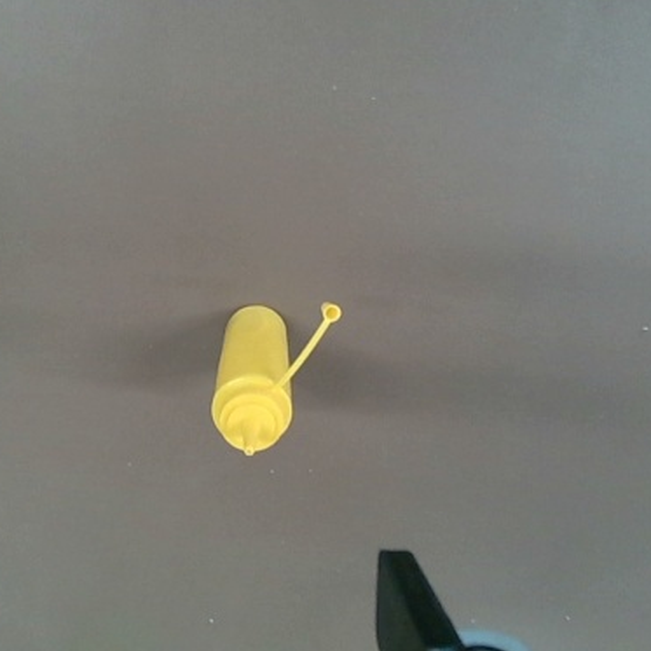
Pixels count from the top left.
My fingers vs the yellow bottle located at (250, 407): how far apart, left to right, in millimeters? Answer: Just about 25 millimeters to the right.
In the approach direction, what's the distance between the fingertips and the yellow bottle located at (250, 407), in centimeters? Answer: 21.9 centimeters in the pointing direction.
